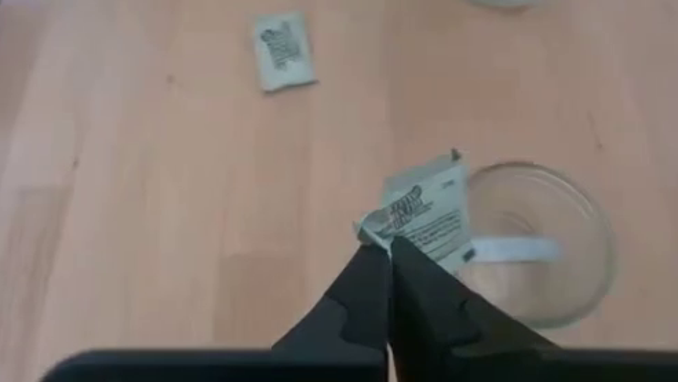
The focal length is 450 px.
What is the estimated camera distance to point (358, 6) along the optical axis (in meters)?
0.287

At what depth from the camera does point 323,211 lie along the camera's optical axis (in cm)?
23.5

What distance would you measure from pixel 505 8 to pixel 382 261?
247 millimetres

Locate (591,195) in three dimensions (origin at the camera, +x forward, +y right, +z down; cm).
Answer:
(23.2, 13.1, 0.2)

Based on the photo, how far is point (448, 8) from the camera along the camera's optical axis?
11.12 inches

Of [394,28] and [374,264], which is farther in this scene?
[394,28]

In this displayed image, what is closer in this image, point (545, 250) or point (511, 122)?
point (545, 250)

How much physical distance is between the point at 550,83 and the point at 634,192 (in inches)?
2.96

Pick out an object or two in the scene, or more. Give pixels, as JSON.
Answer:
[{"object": "pale green-and-white sachet", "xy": [427, 210]}, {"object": "small clear round cup", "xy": [542, 242]}]

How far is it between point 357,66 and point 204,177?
0.363ft

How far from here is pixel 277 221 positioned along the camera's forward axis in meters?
0.234

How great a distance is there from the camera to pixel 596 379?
0.034m

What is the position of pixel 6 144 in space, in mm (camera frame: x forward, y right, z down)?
(261, -197, -28)

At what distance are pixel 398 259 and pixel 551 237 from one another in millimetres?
162

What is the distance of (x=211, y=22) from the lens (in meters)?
0.288

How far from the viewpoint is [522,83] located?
260mm

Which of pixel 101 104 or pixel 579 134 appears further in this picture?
pixel 101 104

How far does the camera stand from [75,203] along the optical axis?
0.245m
